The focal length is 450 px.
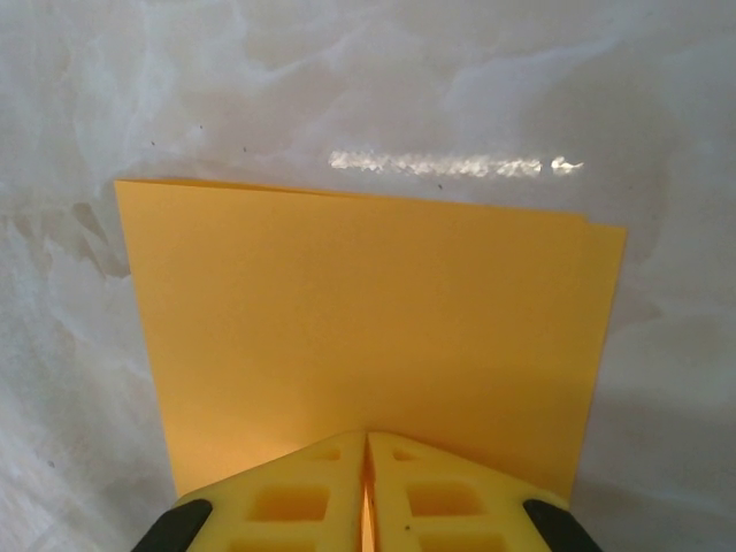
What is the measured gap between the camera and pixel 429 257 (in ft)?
0.240

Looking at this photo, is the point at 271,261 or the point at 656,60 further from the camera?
the point at 271,261

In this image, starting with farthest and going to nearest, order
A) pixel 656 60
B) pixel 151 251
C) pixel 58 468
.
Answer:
pixel 58 468 > pixel 151 251 > pixel 656 60

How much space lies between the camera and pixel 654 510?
0.219 ft

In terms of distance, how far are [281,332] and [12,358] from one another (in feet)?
0.464

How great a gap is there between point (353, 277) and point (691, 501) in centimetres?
6.1

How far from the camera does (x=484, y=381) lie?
7.5 cm

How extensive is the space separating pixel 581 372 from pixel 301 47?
0.224 feet

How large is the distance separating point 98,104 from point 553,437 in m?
0.119

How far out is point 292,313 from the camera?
0.090 metres

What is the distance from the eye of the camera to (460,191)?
69 mm

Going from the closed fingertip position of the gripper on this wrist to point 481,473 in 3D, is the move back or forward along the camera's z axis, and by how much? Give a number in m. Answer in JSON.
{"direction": "back", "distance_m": 0.023}

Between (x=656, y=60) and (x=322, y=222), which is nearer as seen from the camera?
(x=656, y=60)

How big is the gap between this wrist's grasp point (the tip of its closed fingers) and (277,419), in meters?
0.023

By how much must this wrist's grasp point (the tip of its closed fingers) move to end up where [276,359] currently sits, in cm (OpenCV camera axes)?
(-2.0, -1.9, 0.2)

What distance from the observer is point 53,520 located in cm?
19.4

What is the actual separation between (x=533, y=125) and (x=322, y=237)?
3.9 centimetres

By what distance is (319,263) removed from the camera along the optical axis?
0.275ft

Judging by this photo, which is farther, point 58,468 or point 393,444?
point 58,468

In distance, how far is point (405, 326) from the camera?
0.079m

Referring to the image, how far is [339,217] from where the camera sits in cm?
7.9

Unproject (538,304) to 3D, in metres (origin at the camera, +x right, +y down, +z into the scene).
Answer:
(0.025, 0.003, 0.067)

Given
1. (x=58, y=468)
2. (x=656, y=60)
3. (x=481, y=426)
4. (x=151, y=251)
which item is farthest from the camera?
(x=58, y=468)

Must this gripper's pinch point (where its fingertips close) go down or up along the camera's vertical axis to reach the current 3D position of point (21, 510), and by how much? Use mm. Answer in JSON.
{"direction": "down", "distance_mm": 73}

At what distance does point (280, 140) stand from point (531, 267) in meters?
0.049

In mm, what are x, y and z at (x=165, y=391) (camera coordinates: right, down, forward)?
(-54, 30, 120)

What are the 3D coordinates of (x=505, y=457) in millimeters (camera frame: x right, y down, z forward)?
(23, 30, 77)
